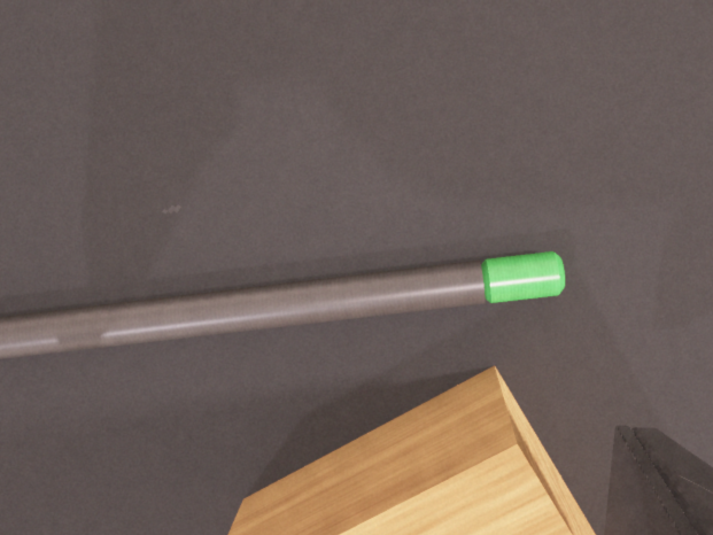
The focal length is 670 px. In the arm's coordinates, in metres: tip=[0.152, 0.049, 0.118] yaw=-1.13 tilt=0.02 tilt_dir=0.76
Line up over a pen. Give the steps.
Pen: at (241, 310)
Where the gripper would land: (310, 382)
Gap right in the picture ≈ -0.009 m
Gap up in the picture ≈ 0.015 m
Picture right, in the arm's axes = (cos(yaw), sin(yaw)) = (cos(-1.13), sin(-1.13)) = (0.427, -0.904)
Picture up, in the arm's axes = (-sin(yaw), cos(yaw)) = (0.904, 0.427)
Move = gap right × picture right + gap up × picture up = -0.009 × (0.427, -0.904) + 0.015 × (0.904, 0.427) = (0.010, 0.015) m
Target = tip + move = (0.152, 0.049) + (0.010, 0.015) = (0.162, 0.064) m
Distance to move = √(0.010² + 0.015²) = 0.018 m
Lined up before moving (within 0.02 m)? 0.018 < 0.02, so yes
